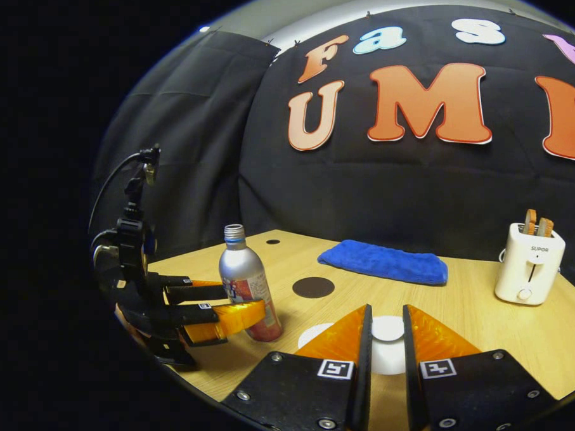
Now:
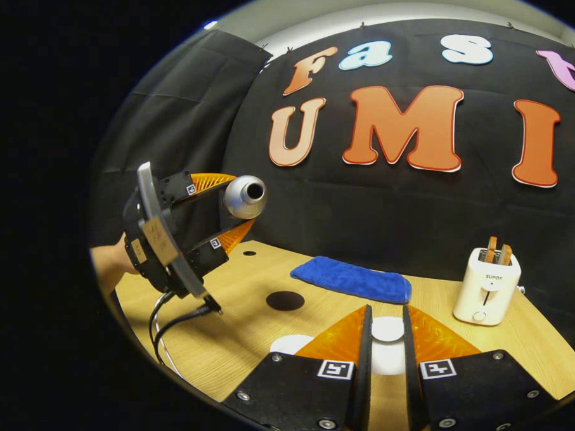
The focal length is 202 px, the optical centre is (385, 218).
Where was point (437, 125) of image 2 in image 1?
[463, 99]
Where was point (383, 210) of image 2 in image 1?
[414, 187]
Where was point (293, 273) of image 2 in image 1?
[320, 258]
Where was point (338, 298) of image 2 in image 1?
[371, 281]
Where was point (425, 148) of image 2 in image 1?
[453, 121]
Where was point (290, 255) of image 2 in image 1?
[315, 242]
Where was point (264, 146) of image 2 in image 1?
[282, 133]
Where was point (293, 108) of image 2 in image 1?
[310, 94]
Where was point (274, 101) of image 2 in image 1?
[289, 90]
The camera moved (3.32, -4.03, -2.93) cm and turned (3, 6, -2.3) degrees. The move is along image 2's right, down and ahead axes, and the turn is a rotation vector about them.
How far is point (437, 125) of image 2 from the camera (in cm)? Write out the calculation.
Same point in image 1: (463, 99)
Lens distortion: too large to triangulate
Depth by eye ≈ 51.2 cm
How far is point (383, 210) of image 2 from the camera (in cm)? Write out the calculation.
Same point in image 1: (414, 187)
Lens distortion: small
Corrected for the turn = (414, 187) rotated by (-3, -6, 2.3) degrees = (394, 199)
Disparity in x = 394 - 383 = 11 px
Pixels from centre = 394 - 385 = 9 px
Depth = (focal length · move right - pixels from centre · move ahead) / disparity = (202 · 3.32 - 9 · (-2.93)) / 11 = (670.64 - (-26.37)) / 11 = 697.01 / 11 = 63.4 cm
